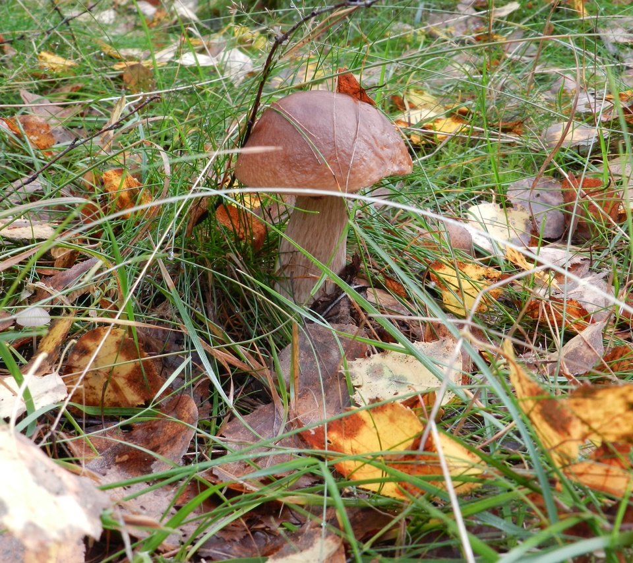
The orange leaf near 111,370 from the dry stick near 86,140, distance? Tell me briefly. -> Best guess: 0.140 m.
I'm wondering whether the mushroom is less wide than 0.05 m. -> no
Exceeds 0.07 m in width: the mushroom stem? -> no
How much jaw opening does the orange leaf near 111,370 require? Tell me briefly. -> Somewhere near 0.042 m.
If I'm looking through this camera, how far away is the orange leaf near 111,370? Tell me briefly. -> The camera is 0.368 m from the orange leaf near 111,370.
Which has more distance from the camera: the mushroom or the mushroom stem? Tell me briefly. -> Farther: the mushroom stem
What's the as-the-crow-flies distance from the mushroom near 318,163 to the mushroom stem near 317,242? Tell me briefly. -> Looks like 0.069 m.
